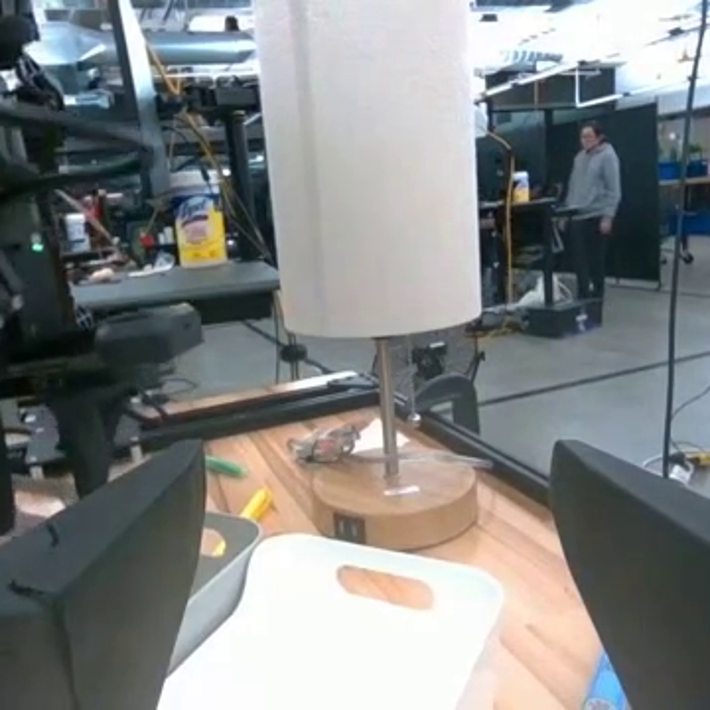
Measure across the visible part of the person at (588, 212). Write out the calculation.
Real size ≈ 111.9 cm
Edges: (576, 285), (603, 134)
Size in the image = √((603 - 576)² + (285 - 134)²) = 153 px
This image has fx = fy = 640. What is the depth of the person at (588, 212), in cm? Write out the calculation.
Depth = focal length × real size / size in the image = 640 × 111.9 / 153 = 468.1 cm
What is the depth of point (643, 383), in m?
3.567
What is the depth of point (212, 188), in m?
1.459
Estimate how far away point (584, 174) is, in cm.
458.8
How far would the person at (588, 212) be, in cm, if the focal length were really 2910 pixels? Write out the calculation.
Depth = focal length × real size / size in the image = 2910 × 111.9 / 153 = 2128.3 cm
